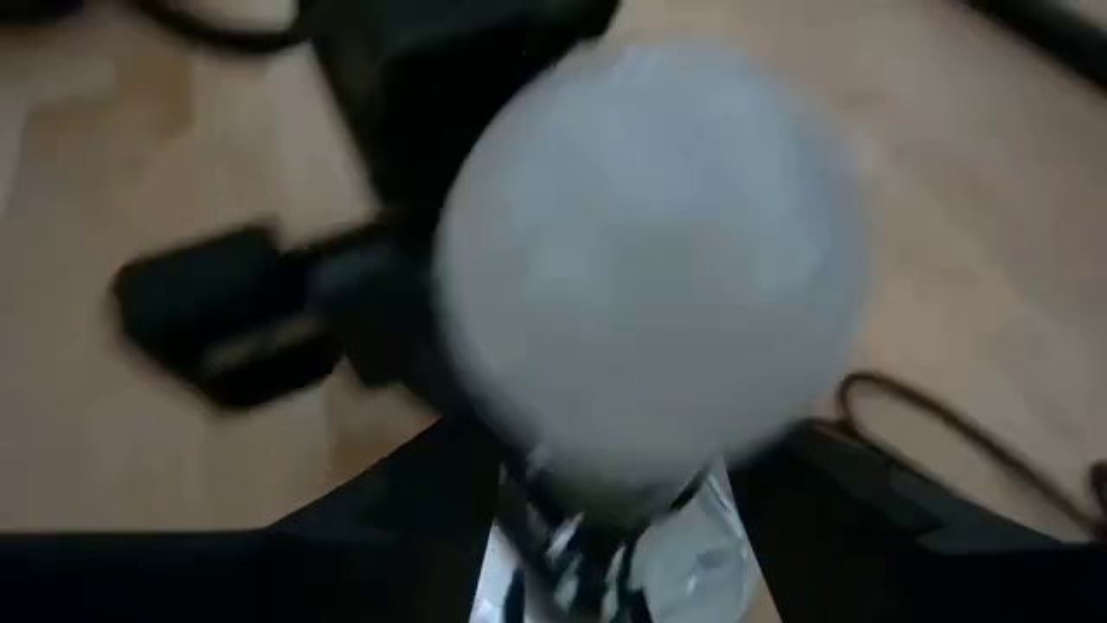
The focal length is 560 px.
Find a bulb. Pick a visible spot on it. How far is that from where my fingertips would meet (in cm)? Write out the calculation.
Where the fingertips would meet: pixel (611, 409), depth ≈ 10.9 cm
Bulb: pixel (651, 253), depth ≈ 7.6 cm
Forward = object depth - fingertip depth = 7.6 - 10.9 = -3.3 cm
Right of the fingertips ≈ 0.2 cm
Down from the fingertips ≈ -2.7 cm
Total distance = sqrt(forward^2 + right^2 + down^2) = sqrt((-3.3)^2 + 0.2^2 + (-2.7)^2) = 4.3 cm
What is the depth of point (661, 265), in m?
0.08
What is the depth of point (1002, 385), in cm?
22.4
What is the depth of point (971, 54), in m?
0.36
